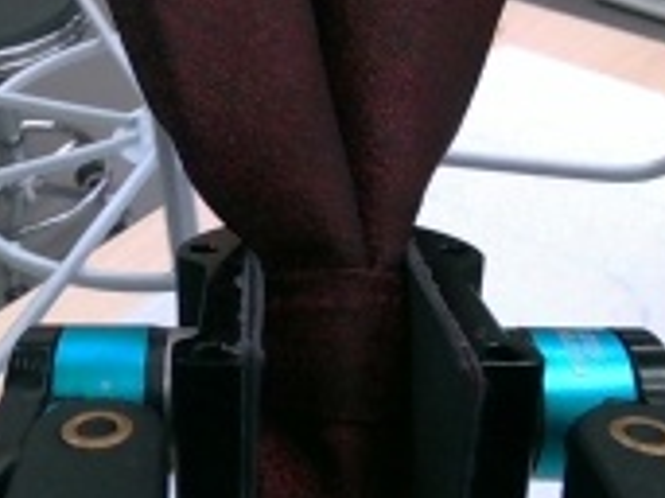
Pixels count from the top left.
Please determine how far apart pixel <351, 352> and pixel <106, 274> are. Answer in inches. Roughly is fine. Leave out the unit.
14
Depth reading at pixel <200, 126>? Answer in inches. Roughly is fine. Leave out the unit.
4
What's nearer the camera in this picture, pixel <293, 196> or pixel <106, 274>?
pixel <293, 196>
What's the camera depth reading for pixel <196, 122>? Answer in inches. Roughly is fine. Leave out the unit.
4
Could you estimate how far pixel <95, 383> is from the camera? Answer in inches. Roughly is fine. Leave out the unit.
3
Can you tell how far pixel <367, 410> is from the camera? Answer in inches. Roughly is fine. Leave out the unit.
4
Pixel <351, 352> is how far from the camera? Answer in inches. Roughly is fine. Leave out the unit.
4
